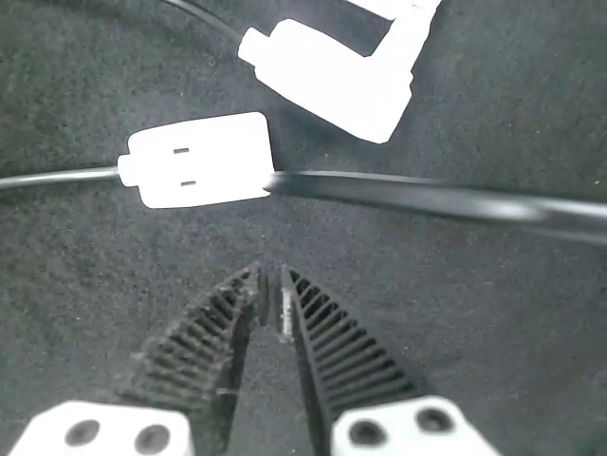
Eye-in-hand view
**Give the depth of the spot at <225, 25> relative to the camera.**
Around 15.4cm

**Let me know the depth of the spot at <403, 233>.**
Around 18.0cm

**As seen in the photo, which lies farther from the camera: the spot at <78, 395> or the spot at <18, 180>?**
The spot at <78, 395>

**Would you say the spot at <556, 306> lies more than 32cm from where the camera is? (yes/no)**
No

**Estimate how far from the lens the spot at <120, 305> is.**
Around 18.9cm

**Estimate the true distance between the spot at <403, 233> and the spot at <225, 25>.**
Around 10.6cm

